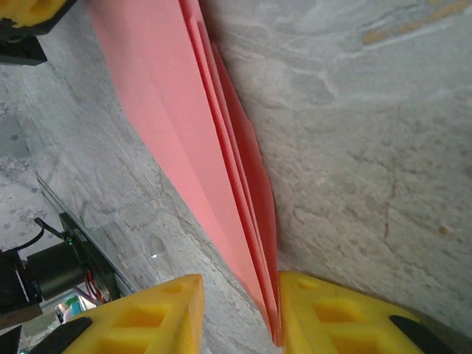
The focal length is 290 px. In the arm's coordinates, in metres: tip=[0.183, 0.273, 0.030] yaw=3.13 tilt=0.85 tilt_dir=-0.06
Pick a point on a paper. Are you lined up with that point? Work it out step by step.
Paper: at (178, 96)
Spot straight below the gripper: (251, 278)
Offset right in the image ≈ -0.044 m
Offset up in the image ≈ 0.055 m
Image right, in the arm's axes = (cos(yaw), sin(yaw)) = (cos(3.13), sin(3.13)) = (-1.000, 0.012)
Image up, in the arm's axes = (-sin(yaw), cos(yaw)) = (-0.012, -1.000)
Move = offset right × image right + offset up × image up = -0.044 × (-1.000, 0.012) + 0.055 × (-0.012, -1.000) = (0.043, -0.056) m
New position = tip + move = (0.183, 0.273) + (0.043, -0.056) = (0.226, 0.217) m
Distance to move = √(0.043² + (-0.056)²) = 0.071 m
Lined up (within 0.02 m)? 0.071 ≥ 0.02, so no
